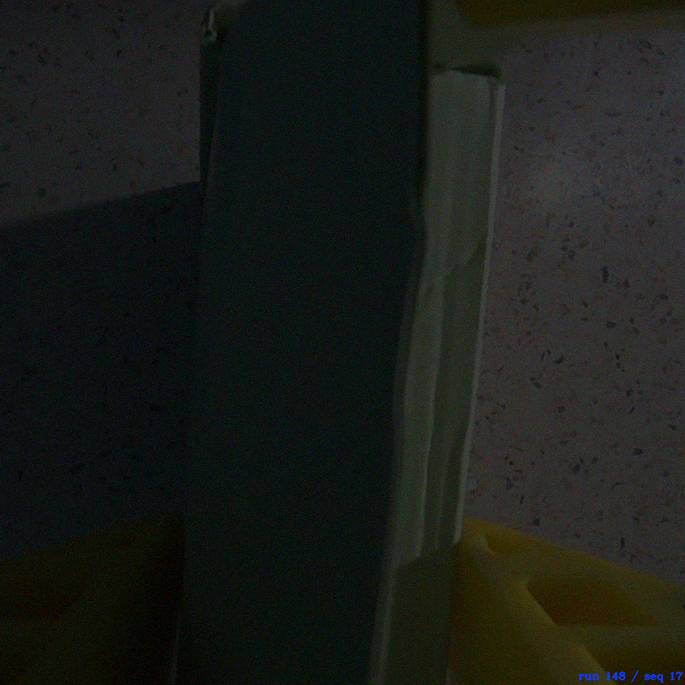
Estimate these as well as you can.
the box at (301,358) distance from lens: 3 inches
